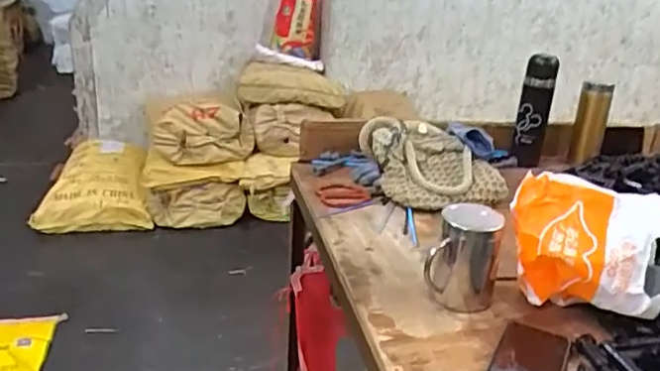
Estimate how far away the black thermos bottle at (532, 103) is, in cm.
123.9
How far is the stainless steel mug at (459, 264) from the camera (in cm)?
76.1
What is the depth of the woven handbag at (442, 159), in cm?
109.7
